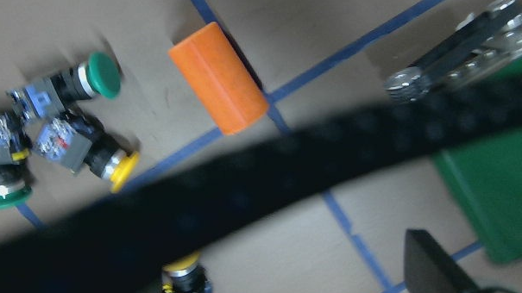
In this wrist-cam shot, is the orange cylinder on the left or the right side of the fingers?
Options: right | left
left
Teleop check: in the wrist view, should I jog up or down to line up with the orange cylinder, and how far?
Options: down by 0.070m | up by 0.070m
up by 0.070m
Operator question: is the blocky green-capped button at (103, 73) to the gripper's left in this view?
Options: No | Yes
Yes
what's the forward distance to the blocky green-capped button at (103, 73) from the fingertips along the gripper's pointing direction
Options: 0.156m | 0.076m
0.156m
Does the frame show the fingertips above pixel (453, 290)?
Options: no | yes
yes
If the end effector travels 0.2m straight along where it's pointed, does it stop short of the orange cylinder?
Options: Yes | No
No
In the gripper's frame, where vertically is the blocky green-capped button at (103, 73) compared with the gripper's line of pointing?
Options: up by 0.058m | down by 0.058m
up by 0.058m
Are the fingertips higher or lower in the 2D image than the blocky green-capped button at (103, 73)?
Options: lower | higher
lower
